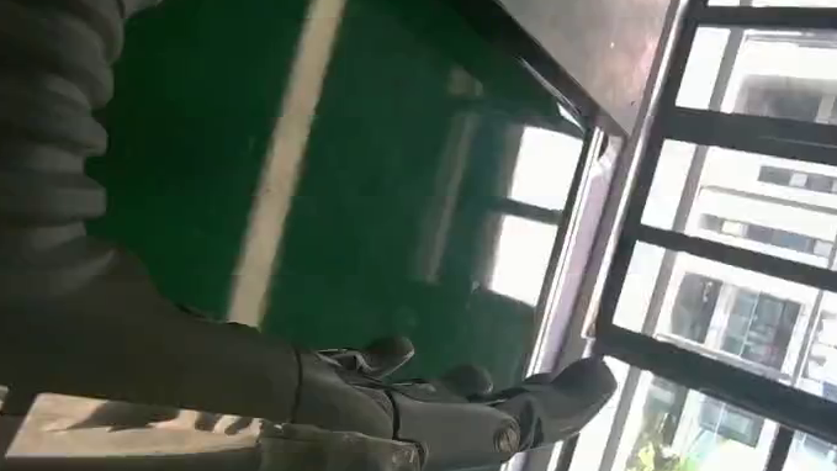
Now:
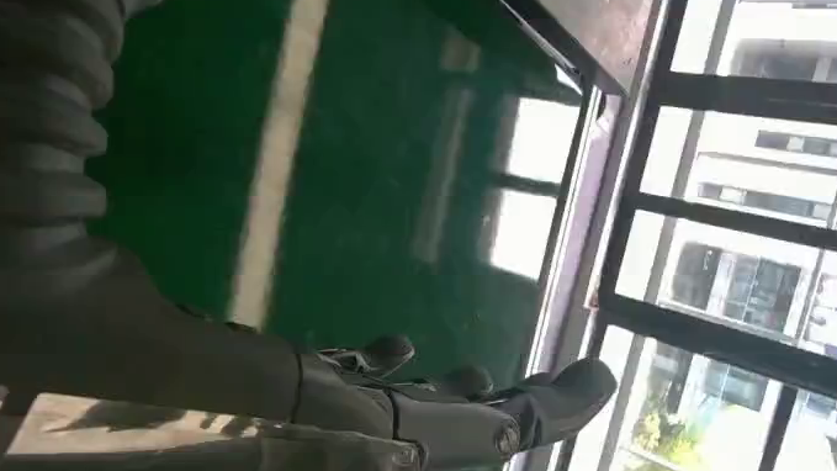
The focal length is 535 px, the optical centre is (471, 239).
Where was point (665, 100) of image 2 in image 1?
[668, 134]
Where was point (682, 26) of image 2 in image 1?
[687, 62]
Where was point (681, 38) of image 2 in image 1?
[686, 75]
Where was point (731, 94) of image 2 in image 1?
[735, 131]
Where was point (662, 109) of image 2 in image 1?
[666, 142]
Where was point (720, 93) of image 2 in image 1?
[724, 129]
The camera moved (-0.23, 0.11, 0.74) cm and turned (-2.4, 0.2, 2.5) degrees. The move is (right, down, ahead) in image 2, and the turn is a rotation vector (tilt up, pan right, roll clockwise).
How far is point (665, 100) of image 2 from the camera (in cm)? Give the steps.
Same point in image 1: (668, 134)
Lens distortion: small
With the camera's turn undone = (668, 134) rotated by (2.4, -0.2, -2.5) degrees = (662, 102)
Parallax in x = 662 - 665 = -3 px, too small to triangulate
Depth by eye ≈ 250.8 cm
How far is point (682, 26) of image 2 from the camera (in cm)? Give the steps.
Same point in image 1: (687, 62)
Lens distortion: small
With the camera's turn undone = (687, 62) rotated by (2.4, -0.2, -2.5) degrees = (680, 28)
Parallax in x = 680 - 682 = -2 px, too small to triangulate
Depth by eye ≈ 252.4 cm
